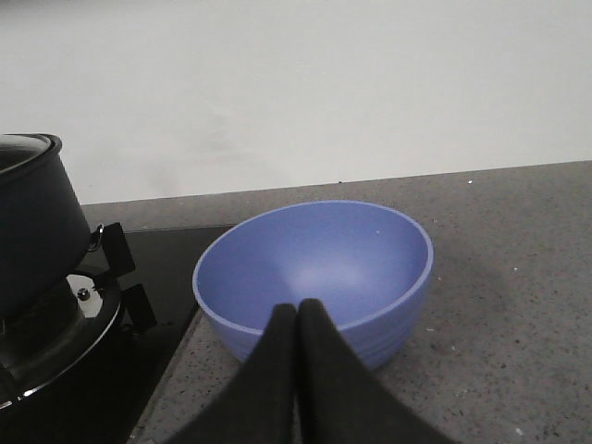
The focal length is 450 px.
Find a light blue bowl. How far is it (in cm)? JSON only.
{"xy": [358, 256], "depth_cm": 33.9}
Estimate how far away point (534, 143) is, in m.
0.521
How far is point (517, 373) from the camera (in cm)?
26.7
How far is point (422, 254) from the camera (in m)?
0.282
